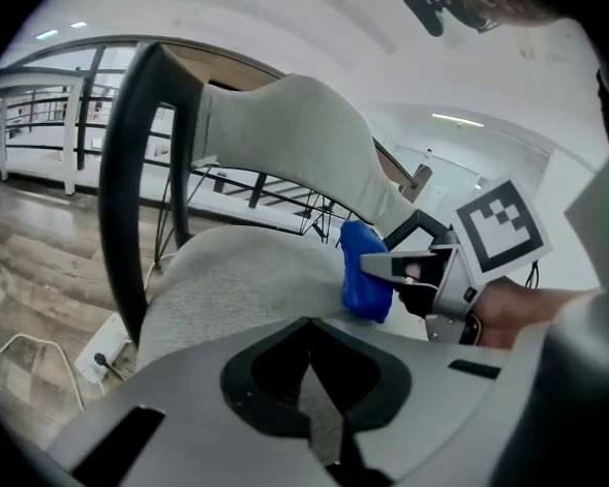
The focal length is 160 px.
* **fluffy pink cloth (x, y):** Not in frame
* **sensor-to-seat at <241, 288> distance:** 16.0 cm
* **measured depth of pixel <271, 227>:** 113.1 cm
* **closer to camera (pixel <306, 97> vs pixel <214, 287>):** Pixel <214, 287>
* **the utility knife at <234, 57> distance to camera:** Utility knife not found
